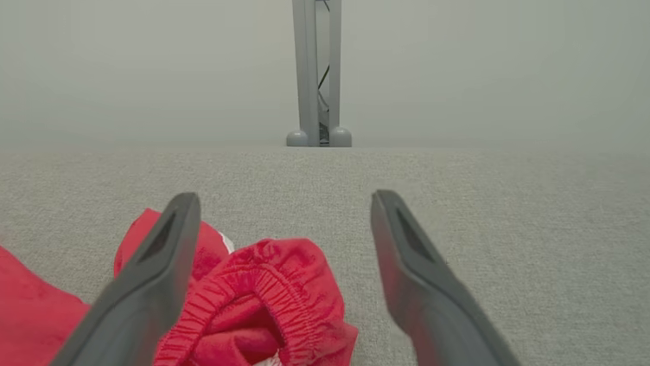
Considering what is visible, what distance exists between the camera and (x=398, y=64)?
26.54 inches

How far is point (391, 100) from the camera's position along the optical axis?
28.03 inches

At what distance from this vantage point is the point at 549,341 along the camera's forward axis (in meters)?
0.26

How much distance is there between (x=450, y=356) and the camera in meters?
0.07

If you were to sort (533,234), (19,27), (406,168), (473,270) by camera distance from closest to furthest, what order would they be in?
(473,270) → (533,234) → (406,168) → (19,27)

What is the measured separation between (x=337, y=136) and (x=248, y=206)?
0.42m

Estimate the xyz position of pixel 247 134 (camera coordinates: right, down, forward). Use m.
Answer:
(-0.136, -0.084, 0.741)

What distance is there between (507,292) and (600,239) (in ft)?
0.33

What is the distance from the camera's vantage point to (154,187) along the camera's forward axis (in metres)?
0.38

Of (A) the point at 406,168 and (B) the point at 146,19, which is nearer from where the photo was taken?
(A) the point at 406,168

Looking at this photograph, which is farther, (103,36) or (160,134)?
(160,134)

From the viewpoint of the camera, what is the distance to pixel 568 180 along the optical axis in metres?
0.40

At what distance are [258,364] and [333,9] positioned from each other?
54.6cm

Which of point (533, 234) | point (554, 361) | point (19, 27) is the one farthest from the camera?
point (19, 27)

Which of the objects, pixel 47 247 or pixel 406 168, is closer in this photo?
pixel 47 247

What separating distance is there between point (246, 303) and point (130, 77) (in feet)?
1.96

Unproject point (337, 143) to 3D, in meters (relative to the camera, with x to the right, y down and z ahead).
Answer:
(0.021, -0.070, 0.757)

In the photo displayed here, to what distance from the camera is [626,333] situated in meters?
0.26

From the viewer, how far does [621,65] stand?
65.9 cm

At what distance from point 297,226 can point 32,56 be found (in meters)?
0.62

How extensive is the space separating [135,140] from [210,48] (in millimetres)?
235

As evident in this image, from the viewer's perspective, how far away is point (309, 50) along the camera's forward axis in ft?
2.17

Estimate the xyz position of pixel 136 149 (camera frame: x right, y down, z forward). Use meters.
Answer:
(-0.209, -0.036, 0.455)
